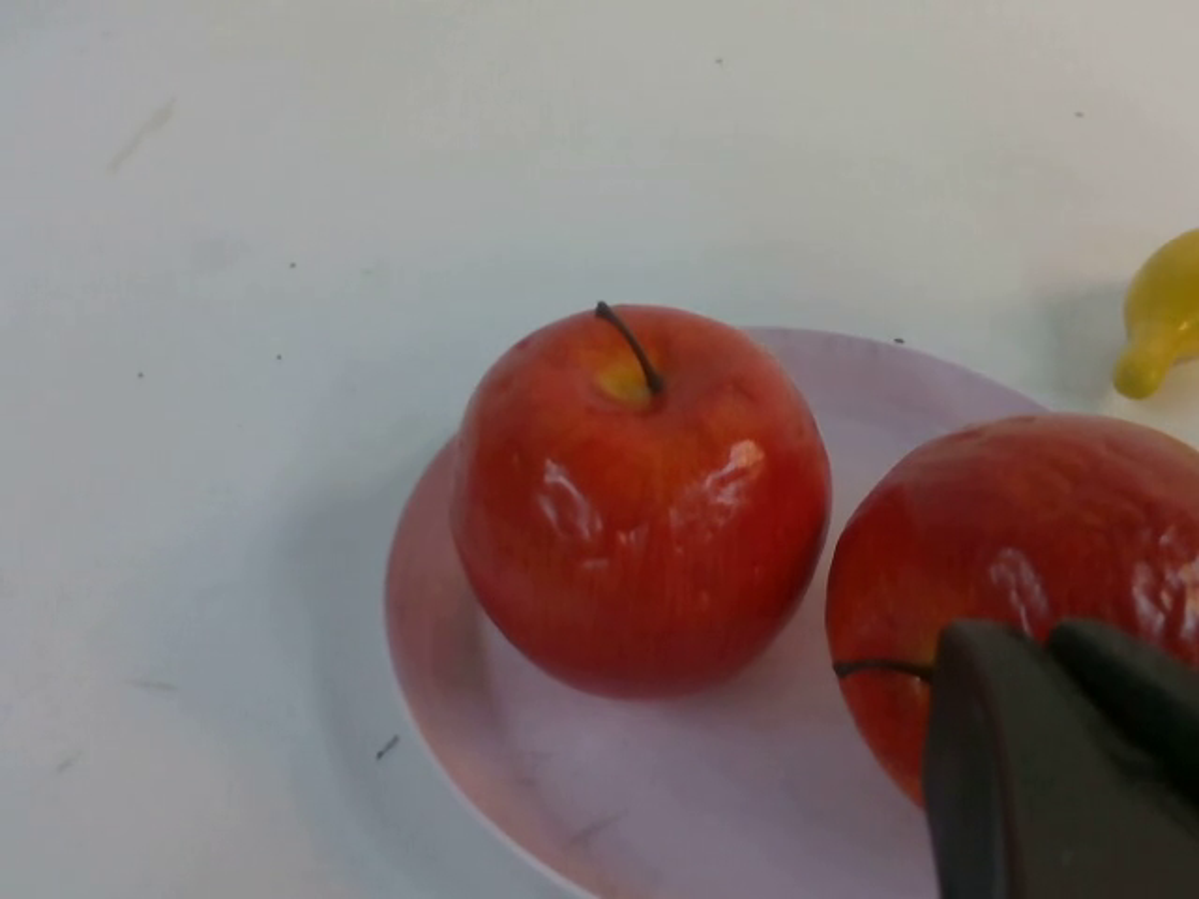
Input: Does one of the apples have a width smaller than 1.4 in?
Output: no
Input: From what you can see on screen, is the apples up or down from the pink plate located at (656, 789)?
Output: up
